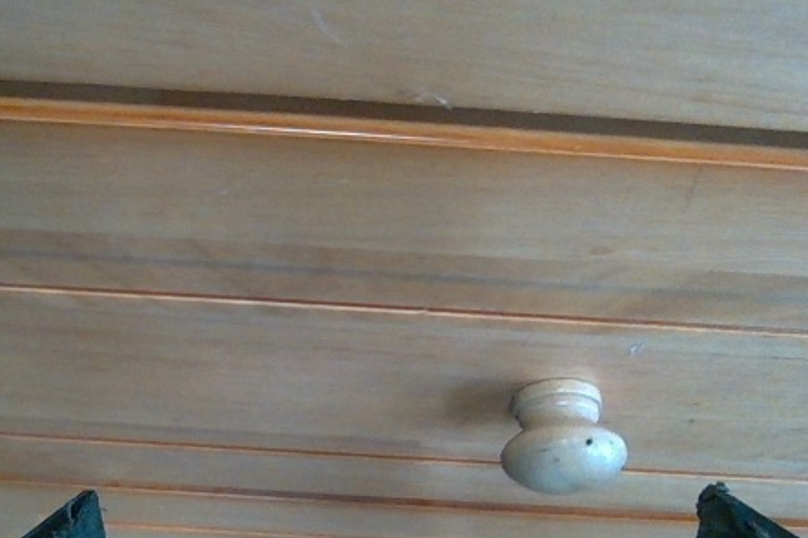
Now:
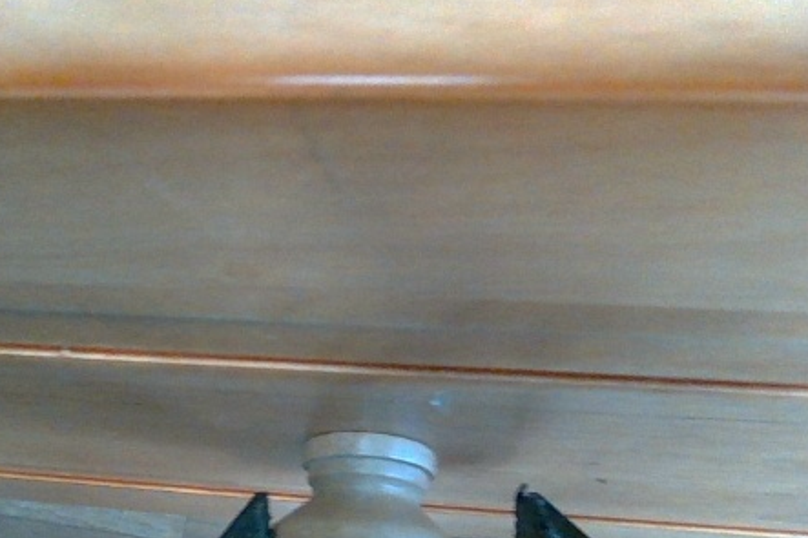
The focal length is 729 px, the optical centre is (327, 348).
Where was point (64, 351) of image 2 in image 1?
moved
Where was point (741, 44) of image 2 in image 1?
out of view
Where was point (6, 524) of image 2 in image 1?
out of view
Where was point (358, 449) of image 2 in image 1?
moved
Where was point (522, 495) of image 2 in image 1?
on the gripper
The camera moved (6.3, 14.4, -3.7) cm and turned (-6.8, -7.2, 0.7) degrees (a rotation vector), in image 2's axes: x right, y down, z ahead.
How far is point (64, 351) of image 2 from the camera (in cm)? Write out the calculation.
Same point in image 1: it moved, so can't triangulate
Depth by eye ~ 8.0 cm
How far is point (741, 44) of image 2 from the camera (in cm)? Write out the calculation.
Same point in image 1: out of view, so can't triangulate
Depth by eye ~ 5.4 cm
